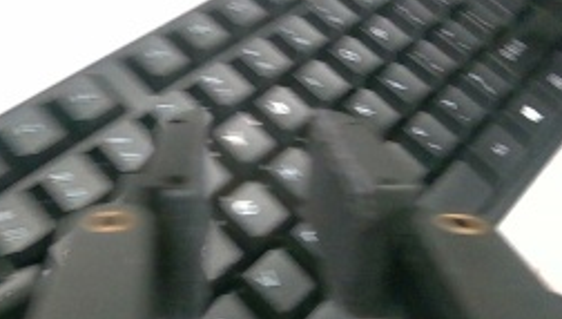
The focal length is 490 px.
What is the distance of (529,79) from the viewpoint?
0.200m

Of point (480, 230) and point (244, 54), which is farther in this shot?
point (244, 54)

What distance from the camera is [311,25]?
18.1cm

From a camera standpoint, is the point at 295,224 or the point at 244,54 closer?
the point at 295,224

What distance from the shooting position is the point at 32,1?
0.185 metres

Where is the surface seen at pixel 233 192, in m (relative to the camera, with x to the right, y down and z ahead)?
(-0.014, 0.010, 0.141)

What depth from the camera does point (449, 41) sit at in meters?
0.193

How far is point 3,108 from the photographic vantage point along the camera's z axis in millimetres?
156

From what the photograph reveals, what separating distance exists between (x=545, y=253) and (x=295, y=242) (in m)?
0.098

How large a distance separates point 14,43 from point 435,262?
0.168 meters

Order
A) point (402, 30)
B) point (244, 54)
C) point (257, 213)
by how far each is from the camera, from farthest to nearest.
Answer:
point (402, 30), point (244, 54), point (257, 213)

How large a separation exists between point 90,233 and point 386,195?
0.151 ft

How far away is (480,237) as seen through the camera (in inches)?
2.90

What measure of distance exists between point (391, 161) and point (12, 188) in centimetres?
10.2

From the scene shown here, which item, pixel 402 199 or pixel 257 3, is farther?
pixel 257 3

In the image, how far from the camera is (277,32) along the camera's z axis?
6.87 inches

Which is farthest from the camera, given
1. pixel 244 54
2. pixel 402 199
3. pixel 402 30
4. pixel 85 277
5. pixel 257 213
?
pixel 402 30

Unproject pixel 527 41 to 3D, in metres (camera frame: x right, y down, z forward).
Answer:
(0.096, -0.046, 0.207)

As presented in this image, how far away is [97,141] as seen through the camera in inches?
5.39

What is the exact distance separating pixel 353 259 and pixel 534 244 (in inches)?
4.92

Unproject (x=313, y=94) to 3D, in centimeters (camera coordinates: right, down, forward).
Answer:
(1.0, -2.1, 16.4)

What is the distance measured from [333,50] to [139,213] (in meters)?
0.121

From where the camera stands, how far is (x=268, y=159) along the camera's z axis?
0.492 ft
